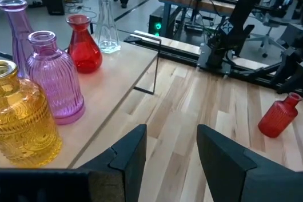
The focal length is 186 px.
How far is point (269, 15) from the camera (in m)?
2.704
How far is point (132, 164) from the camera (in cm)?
6.6
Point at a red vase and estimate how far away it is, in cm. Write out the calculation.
Location: (278, 114)
Edges: (264, 134), (297, 94)
Apparent span = √((297 − 264)² + (134 − 94)²) = 52 px
Actual span ≈ 13.1 cm
Distance from the camera = focal length × actual span ÷ apparent span = 186 × 13.1 ÷ 52 = 46.9 cm
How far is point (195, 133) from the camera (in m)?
0.487
